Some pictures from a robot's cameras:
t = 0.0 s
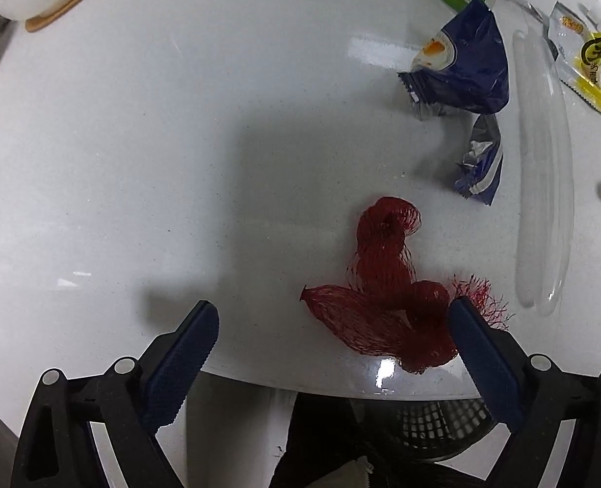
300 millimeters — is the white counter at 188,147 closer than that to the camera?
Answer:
yes
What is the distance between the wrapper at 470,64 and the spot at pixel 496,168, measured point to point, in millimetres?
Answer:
48
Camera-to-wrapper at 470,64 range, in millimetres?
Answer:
98
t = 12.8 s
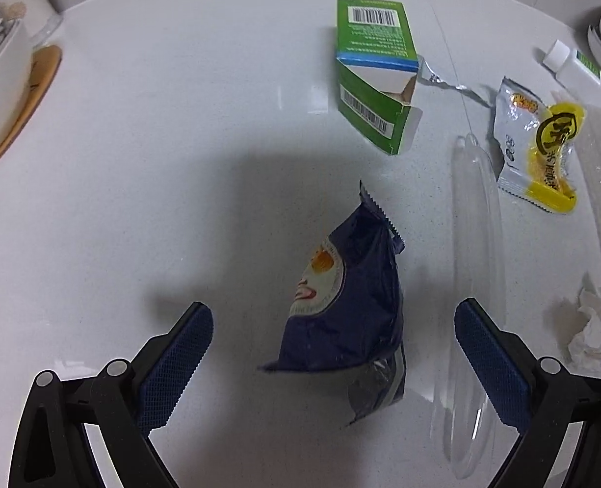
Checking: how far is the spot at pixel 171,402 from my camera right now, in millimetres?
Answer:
77
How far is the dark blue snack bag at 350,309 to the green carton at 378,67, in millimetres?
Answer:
124
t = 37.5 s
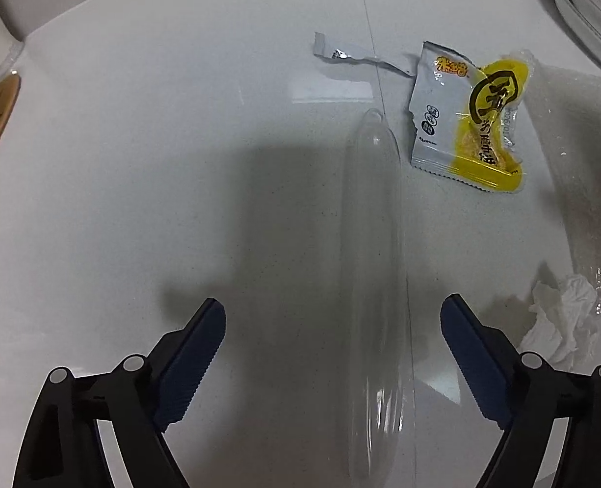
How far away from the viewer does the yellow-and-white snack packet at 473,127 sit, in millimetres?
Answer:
153
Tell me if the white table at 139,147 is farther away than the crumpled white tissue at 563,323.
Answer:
yes
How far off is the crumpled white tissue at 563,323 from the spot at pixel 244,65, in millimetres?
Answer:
255
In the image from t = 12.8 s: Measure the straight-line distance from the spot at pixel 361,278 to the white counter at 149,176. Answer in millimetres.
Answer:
146
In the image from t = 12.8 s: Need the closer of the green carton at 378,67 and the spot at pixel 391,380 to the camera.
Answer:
spot at pixel 391,380
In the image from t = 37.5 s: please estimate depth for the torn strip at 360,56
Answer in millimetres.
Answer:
171
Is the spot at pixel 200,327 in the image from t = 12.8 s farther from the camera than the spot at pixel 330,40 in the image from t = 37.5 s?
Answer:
no
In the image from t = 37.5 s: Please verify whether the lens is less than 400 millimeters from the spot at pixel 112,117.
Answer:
yes
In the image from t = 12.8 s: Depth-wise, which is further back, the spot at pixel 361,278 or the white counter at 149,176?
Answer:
white counter at 149,176
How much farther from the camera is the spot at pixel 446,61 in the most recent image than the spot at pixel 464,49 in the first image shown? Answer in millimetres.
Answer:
52
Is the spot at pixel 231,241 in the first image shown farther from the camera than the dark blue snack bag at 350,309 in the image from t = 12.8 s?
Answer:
yes
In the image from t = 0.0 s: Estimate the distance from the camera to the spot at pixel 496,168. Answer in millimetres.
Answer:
110
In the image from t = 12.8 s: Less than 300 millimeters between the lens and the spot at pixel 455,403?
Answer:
yes
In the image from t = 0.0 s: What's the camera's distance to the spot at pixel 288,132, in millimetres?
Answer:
142
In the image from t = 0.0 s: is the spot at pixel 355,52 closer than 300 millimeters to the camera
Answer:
yes
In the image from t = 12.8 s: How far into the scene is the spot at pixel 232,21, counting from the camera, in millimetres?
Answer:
211
